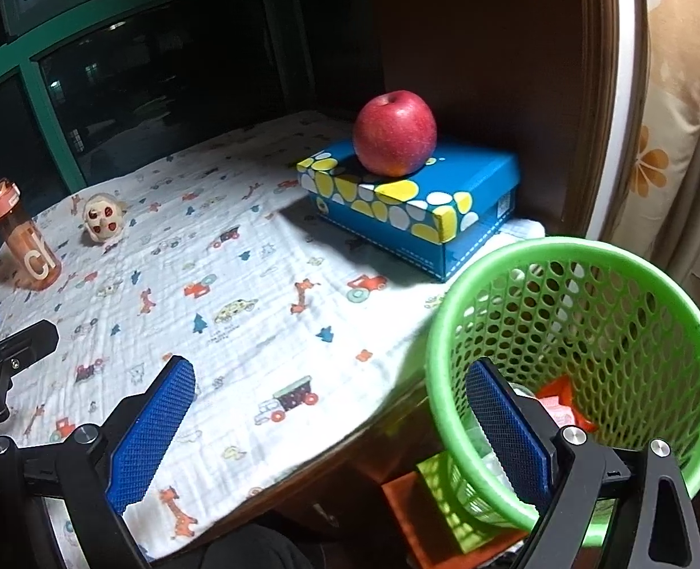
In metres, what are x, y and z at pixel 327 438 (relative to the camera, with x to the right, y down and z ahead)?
(-0.016, 0.116, 0.248)

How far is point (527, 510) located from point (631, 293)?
9.75 inches

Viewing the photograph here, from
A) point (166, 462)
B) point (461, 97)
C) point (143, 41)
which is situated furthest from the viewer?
point (143, 41)

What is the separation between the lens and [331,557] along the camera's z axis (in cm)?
59.0

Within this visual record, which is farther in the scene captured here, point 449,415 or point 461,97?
point 461,97

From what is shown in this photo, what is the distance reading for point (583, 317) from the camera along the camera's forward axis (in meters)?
0.327

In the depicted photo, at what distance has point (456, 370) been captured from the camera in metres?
0.294

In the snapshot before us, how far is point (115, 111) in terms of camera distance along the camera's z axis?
0.590 m

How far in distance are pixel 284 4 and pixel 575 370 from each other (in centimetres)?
95.1

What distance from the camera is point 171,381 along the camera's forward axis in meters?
0.095

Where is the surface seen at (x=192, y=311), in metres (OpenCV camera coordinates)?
(-0.181, 0.033, 0.377)

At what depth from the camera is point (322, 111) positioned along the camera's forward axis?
2.704 feet

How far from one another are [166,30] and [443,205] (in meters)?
0.744

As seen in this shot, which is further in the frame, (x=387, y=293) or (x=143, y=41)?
(x=143, y=41)

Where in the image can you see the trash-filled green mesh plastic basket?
(614, 293)

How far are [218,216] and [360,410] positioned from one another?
39.5 centimetres

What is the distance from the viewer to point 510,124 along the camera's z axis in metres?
0.334

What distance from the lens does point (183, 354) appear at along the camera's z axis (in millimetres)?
332
